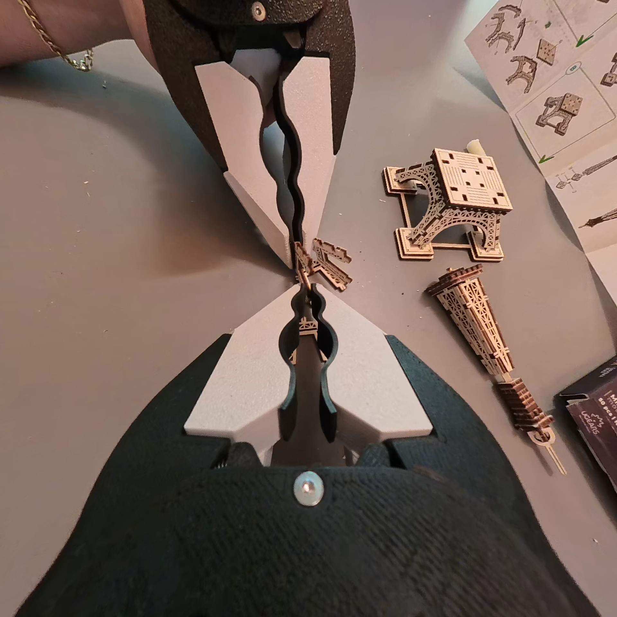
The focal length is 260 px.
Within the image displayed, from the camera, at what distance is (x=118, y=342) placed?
141 millimetres

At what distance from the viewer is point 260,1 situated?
0.351ft

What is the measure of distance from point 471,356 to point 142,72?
0.334 m

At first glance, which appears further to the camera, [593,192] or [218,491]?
[593,192]

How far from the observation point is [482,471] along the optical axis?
5.6 centimetres

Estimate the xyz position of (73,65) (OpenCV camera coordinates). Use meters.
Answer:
(-0.176, -0.182, 0.194)

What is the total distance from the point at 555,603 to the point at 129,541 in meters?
0.067

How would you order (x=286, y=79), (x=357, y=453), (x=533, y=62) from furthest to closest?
(x=533, y=62) > (x=286, y=79) > (x=357, y=453)

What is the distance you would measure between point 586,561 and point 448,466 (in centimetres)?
17.4

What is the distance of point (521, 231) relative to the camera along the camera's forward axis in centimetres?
21.5

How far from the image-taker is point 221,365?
0.082 m

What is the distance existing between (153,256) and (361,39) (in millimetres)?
320

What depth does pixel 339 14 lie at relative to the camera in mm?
119

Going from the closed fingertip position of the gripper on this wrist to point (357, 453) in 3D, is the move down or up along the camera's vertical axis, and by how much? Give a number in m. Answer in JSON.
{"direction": "down", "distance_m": 0.056}

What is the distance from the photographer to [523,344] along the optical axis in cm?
17.8

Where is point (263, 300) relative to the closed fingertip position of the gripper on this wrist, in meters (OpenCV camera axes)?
(-0.028, 0.010, 0.009)

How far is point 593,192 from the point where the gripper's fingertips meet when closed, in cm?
25.2

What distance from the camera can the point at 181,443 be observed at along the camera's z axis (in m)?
0.061

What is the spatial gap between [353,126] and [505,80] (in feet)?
0.578

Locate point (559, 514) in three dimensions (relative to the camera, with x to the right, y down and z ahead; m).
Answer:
(0.139, 0.114, 0.144)

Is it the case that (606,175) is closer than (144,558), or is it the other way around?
(144,558)

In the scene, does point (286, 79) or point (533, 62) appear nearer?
point (286, 79)

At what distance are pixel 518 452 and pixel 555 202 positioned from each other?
221 mm

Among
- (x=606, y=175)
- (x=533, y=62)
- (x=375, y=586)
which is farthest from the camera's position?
(x=533, y=62)

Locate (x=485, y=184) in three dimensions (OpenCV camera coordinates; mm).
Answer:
(119, -83, 174)

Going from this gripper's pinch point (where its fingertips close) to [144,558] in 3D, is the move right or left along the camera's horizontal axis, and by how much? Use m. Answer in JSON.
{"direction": "left", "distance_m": 0.026}

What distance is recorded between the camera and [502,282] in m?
0.194
